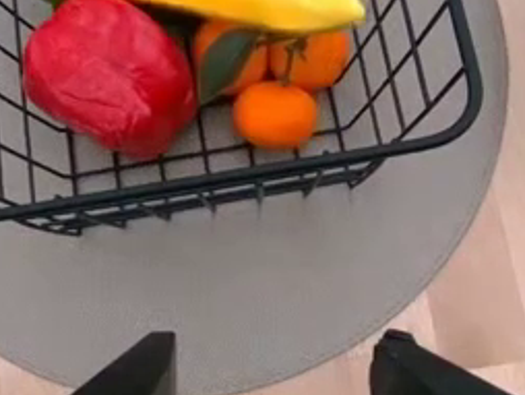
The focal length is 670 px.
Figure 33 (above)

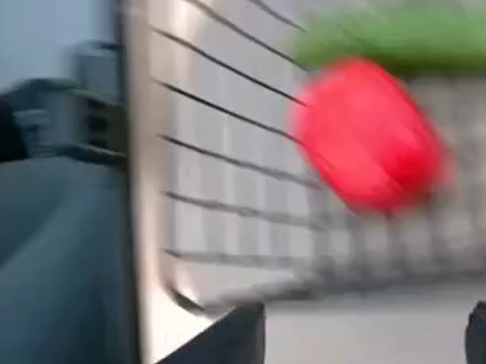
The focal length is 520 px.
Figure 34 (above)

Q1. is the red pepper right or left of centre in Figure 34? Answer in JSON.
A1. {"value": "right"}

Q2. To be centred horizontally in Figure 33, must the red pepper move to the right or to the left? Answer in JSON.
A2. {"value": "right"}

